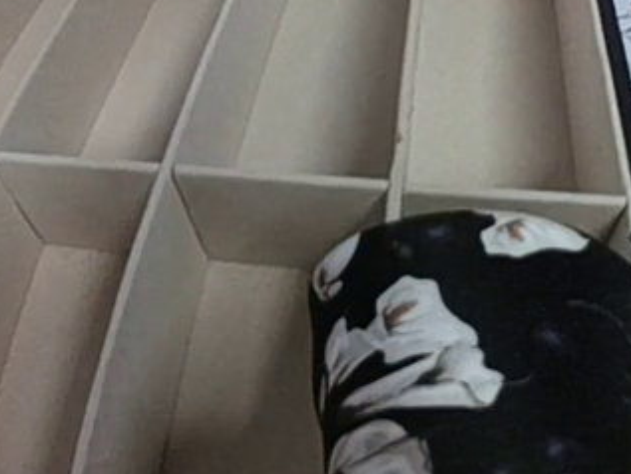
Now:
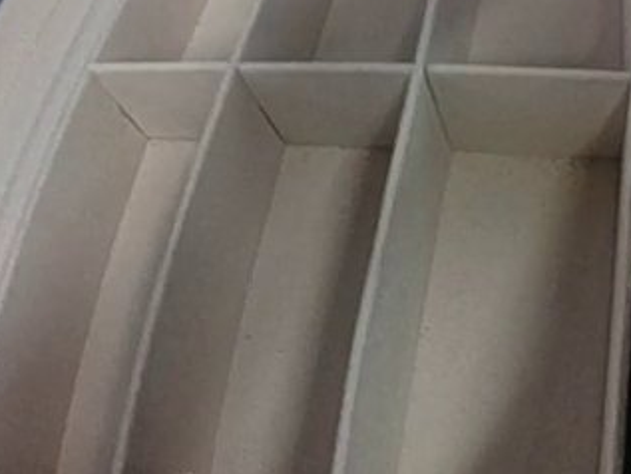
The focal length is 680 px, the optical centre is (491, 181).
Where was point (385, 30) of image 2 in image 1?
[154, 127]
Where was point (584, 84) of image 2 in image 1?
[336, 190]
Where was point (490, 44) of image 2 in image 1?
[261, 148]
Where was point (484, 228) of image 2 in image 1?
[239, 343]
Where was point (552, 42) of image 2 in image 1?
[325, 148]
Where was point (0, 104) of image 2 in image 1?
out of view
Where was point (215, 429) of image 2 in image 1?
out of view
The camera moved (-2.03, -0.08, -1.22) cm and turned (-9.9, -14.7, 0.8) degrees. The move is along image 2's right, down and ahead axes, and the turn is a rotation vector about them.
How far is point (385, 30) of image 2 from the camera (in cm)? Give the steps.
Match in image 1: (154, 127)
Lens distortion: too large to triangulate
Depth by eye: about 25.1 cm
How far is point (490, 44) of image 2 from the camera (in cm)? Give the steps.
Match in image 1: (261, 148)
Lens distortion: too large to triangulate
Depth by eye: about 24.2 cm
